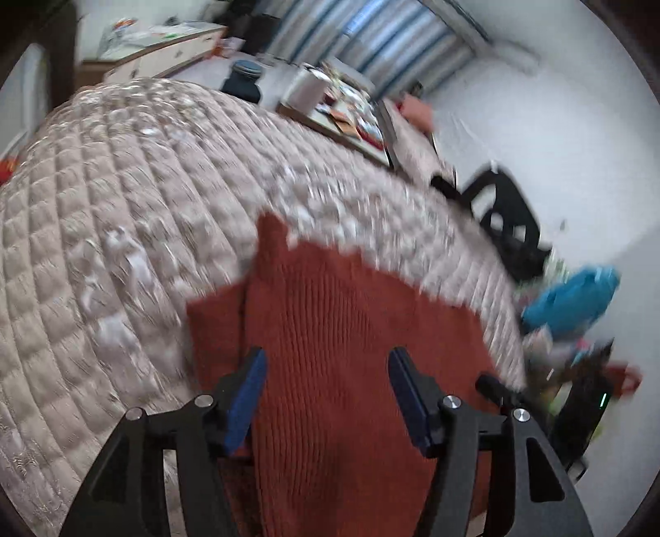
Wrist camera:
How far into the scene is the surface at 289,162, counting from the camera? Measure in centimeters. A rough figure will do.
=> 26
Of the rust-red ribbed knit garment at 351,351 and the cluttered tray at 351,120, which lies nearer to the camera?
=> rust-red ribbed knit garment
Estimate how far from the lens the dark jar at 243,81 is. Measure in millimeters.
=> 1232
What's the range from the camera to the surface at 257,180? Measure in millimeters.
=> 219
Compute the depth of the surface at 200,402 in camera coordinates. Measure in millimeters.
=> 72
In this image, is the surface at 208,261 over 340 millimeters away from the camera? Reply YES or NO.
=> NO
